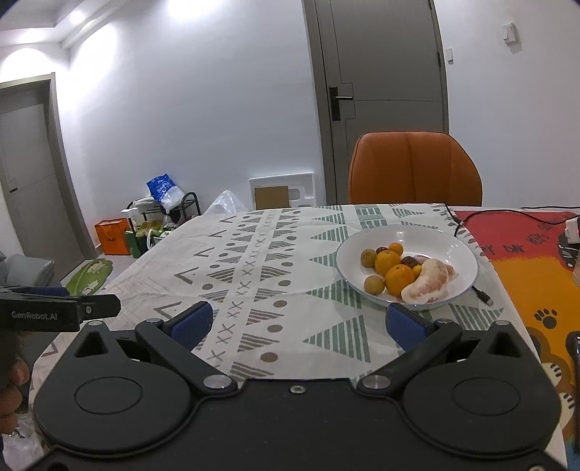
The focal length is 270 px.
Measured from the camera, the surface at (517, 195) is 871 mm away.
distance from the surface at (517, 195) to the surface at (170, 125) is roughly 2226 mm
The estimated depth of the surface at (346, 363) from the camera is 256 mm.
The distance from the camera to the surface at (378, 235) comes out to 434 mm.
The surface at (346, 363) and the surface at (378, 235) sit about 239 mm from each other.
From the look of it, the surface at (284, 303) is 359 mm from the camera.
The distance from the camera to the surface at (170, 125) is 1778 mm.
